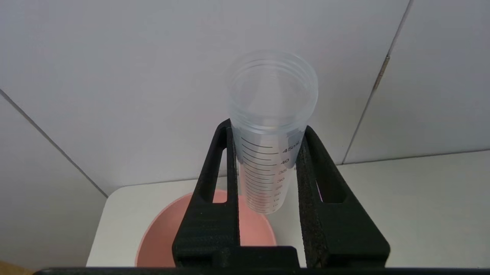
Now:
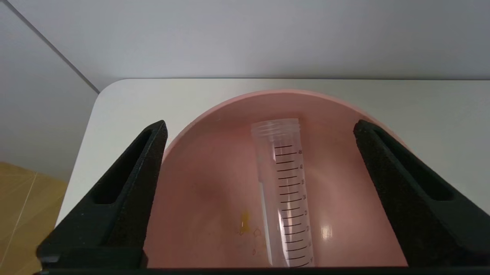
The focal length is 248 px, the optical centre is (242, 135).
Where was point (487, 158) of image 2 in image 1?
hidden
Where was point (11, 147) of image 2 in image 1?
[23, 246]
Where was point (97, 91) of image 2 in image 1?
[106, 196]
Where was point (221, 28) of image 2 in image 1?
[178, 157]
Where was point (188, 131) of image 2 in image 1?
[160, 215]
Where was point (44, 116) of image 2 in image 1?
[63, 216]
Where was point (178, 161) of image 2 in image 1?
[155, 231]
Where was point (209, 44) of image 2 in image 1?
[172, 164]
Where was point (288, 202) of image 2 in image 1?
hidden
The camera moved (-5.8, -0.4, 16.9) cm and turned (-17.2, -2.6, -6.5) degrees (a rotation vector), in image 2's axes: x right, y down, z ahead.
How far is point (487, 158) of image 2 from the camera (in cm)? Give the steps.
Same point in image 1: hidden, so can't triangulate
Estimated depth ≈ 20.1 cm
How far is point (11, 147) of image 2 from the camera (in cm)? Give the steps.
Same point in image 1: (23, 246)
Lens distortion: small
Without the rotation = (23, 246) rotated by (17.2, 2.6, 6.5) degrees = (50, 141)
Disparity in x = 50 − 11 = 39 px
Pixels from centre = 50 − 242 = -192 px
Depth = (focal length × move right − pixels from centre × move ahead) / disparity = (248 × (-5.8) − (-192) × 16.9) / 39 = (-1438.4 − (-3244.8)) / 39 = 1806.4 / 39 = 46.3 cm
